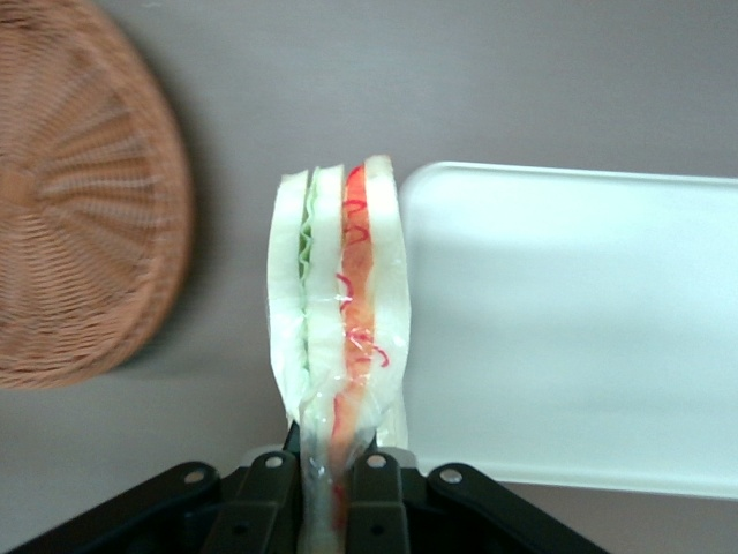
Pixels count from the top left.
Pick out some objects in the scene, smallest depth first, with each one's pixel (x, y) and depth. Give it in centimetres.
1. brown wicker basket: [96, 217], 33.5 cm
2. white rectangular tray: [572, 328], 35.5 cm

